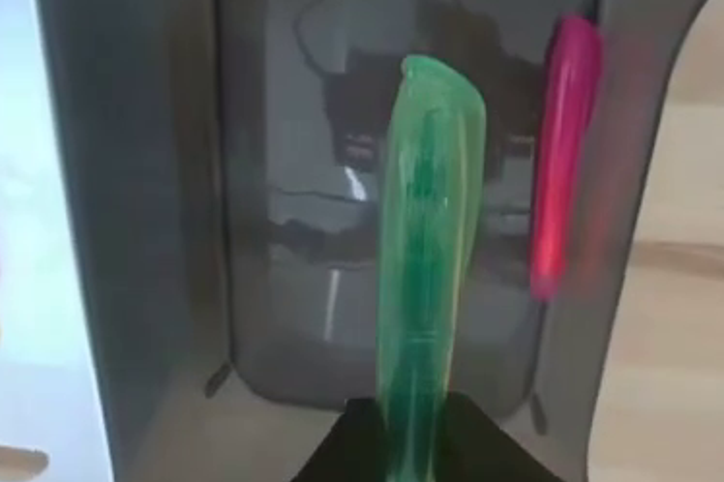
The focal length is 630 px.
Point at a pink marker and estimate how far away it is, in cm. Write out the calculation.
Position in the image: (573, 64)
Edge pixels: (548, 296), (580, 19)
Apparent size = √((580 − 548)² + (296 − 19)²) = 279 px
Physical size ≈ 8.7 cm
Depth = focal length × physical size ÷ apparent size = 630 × 8.7 ÷ 279 = 19.6 cm
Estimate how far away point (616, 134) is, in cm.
19.9
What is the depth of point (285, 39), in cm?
20.4
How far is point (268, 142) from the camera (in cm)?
21.9
